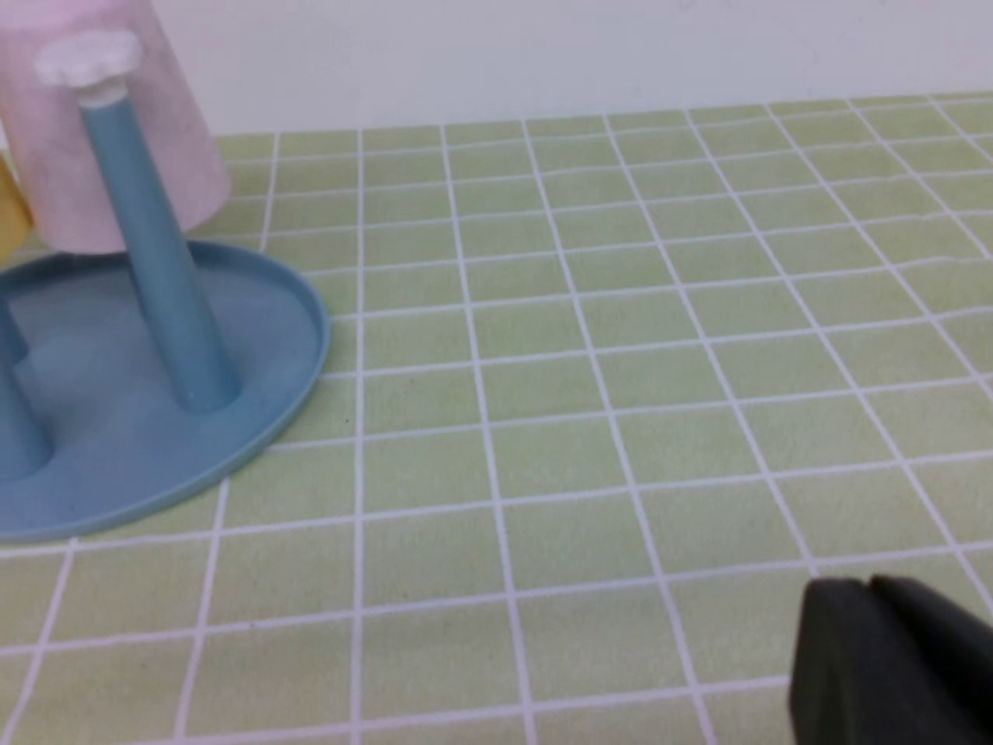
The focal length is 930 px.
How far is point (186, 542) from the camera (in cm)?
33.3
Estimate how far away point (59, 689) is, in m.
0.29
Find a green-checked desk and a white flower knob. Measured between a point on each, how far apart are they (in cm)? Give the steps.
Green-checked desk: at (652, 357), depth ~ 40.6 cm
White flower knob: at (86, 59), depth ~ 28.1 cm
Difference in the image plane ~ 20.9 cm
Depth difference = 40.6 - 28.1 = 12.5 cm
Distance = sqrt(difference in the image plane**2 + depth difference**2) = sqrt(20.9**2 + 12.5**2) = 24.4 cm
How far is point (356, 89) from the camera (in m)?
0.56
